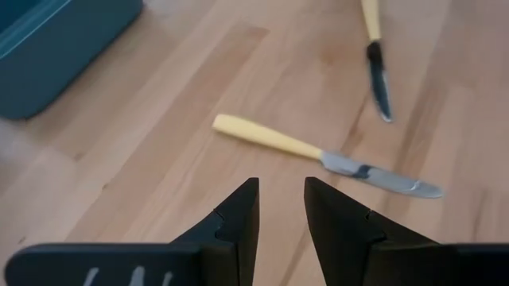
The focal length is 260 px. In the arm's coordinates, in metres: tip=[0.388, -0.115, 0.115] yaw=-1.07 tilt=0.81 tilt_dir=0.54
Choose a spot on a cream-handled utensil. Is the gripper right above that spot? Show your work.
Cream-handled utensil: at (232, 125)
Where the gripper would land: (274, 231)
Offset right in the image ≈ -0.040 m
Offset up in the image ≈ 0.103 m
Image right, in the arm's axes = (cos(yaw), sin(yaw)) = (cos(-1.07), sin(-1.07)) = (0.480, -0.877)
Image up, in the arm's axes = (-sin(yaw), cos(yaw)) = (0.877, 0.480)
Move = offset right * image right + offset up * image up = -0.040 * (0.480, -0.877) + 0.103 * (0.877, 0.480) = (0.071, 0.085) m
New position = tip + move = (0.388, -0.115) + (0.071, 0.085) = (0.459, -0.030) m
Length of the move = sqrt(0.071^2 + 0.085^2) = 0.111 m
Lined up (within 0.02 m)? 0.111 >= 0.02, so no
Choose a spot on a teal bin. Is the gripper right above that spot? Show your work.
Teal bin: at (57, 32)
Where the gripper would land: (274, 231)
Offset right in the image ≈ -0.222 m
Offset up in the image ≈ 0.194 m
Image right, in the arm's axes = (cos(yaw), sin(yaw)) = (cos(-1.07), sin(-1.07)) = (0.480, -0.877)
Image up, in the arm's axes = (-sin(yaw), cos(yaw)) = (0.877, 0.480)
Move = offset right * image right + offset up * image up = -0.222 * (0.480, -0.877) + 0.194 * (0.877, 0.480) = (0.064, 0.288) m
New position = tip + move = (0.388, -0.115) + (0.064, 0.288) = (0.452, 0.173) m
Length of the move = sqrt(0.064^2 + 0.288^2) = 0.295 m
Lined up (within 0.02 m)? 0.295 >= 0.02, so no
